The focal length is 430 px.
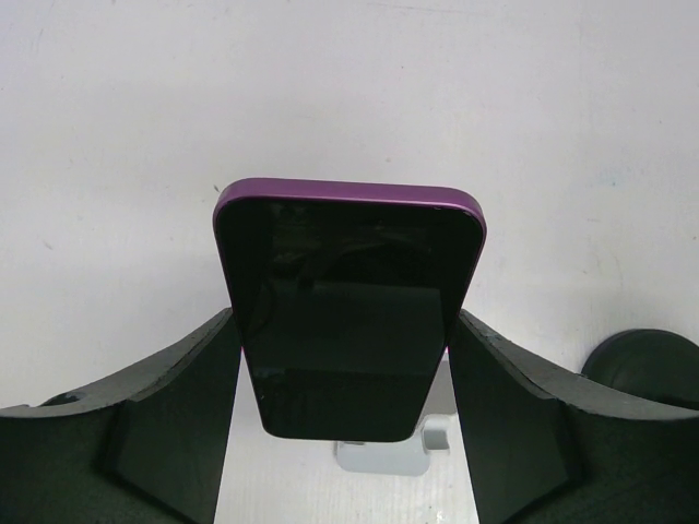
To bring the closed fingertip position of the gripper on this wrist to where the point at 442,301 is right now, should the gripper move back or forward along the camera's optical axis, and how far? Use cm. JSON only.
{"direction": "back", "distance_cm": 2.6}

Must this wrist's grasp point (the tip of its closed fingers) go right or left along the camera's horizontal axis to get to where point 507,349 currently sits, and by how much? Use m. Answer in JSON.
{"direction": "right", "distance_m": 0.040}

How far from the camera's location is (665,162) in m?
0.346

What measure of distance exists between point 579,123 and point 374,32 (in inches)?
7.28

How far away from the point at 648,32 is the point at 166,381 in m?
0.462

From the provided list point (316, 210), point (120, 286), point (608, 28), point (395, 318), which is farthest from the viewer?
point (608, 28)

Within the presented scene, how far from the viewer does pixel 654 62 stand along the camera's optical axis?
359 millimetres

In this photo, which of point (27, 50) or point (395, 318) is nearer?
point (395, 318)

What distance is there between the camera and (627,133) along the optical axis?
34.8 centimetres

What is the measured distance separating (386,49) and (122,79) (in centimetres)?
21.3

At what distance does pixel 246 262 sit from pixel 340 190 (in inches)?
1.30

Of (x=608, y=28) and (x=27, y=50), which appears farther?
(x=608, y=28)

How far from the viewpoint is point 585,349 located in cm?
32.0

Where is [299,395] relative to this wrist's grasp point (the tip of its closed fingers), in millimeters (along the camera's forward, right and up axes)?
(12, -18, -31)

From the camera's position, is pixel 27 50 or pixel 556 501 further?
pixel 27 50

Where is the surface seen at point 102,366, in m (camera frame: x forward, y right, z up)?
(0.303, -0.178, -0.069)

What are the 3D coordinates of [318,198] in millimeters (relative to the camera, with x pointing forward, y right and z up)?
(101, -8, 17)

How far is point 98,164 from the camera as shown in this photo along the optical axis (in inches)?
12.82

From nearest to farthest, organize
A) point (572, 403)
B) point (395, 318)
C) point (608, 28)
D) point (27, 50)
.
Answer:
point (572, 403) < point (395, 318) < point (27, 50) < point (608, 28)

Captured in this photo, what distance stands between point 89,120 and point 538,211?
0.359m

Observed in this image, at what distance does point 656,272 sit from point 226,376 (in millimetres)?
345

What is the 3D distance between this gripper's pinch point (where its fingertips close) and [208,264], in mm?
199

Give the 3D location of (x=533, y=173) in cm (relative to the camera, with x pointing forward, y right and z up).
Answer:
(34.0, 14.5, 7.6)

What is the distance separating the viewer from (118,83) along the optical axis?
336 millimetres

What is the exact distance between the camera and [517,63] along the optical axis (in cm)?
35.4

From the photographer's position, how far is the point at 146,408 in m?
0.078

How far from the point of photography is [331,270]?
0.381 ft
